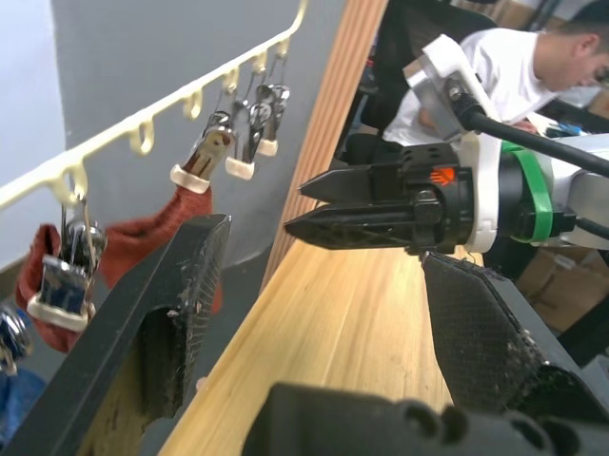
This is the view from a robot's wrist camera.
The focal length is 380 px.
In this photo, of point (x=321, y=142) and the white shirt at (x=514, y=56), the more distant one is the white shirt at (x=514, y=56).
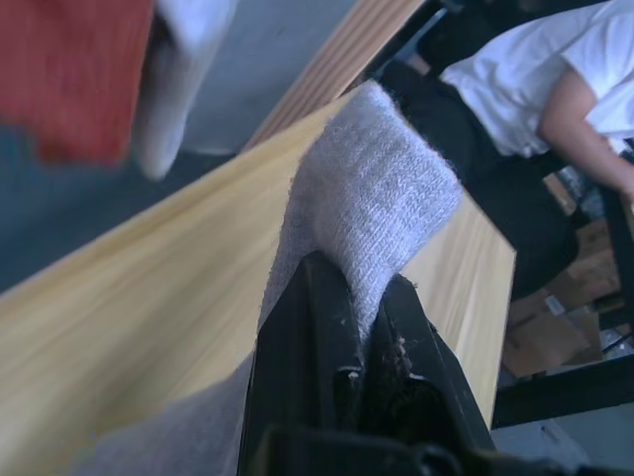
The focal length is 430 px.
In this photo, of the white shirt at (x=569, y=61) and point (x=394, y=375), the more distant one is the white shirt at (x=569, y=61).
